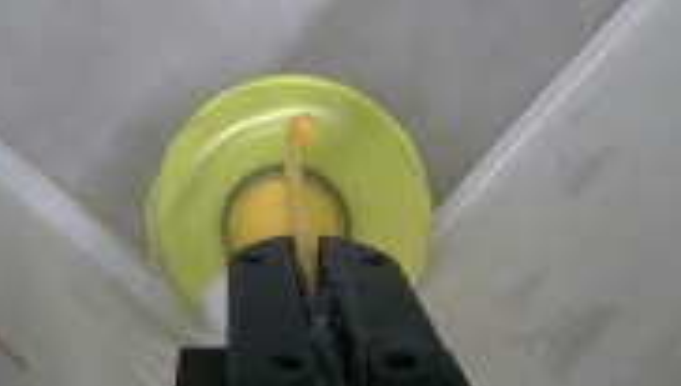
<question>Compute the depth of the point at (28, 282) in camera coordinates.
a) 20 cm b) 11 cm c) 36 cm d) 66 cm</question>
<answer>a) 20 cm</answer>
<question>How far into the scene is the point at (61, 200), counting from the camera?
a) 28 cm b) 62 cm c) 42 cm</question>
<answer>a) 28 cm</answer>
<question>what is distance between the point at (409, 31) and the point at (458, 267)
a) 3 cm b) 5 cm c) 9 cm</question>
<answer>c) 9 cm</answer>
<question>How far is the point at (514, 61) located from the point at (447, 369)?
a) 13 cm b) 23 cm c) 39 cm</question>
<answer>b) 23 cm</answer>
<question>Estimate the distance between the camera and the point at (447, 369).
a) 8 cm b) 4 cm</question>
<answer>a) 8 cm</answer>
<question>What's the as-the-crow-flies distance from the point at (61, 200) to the point at (596, 69)?
a) 13 cm b) 19 cm c) 43 cm d) 29 cm</question>
<answer>b) 19 cm</answer>
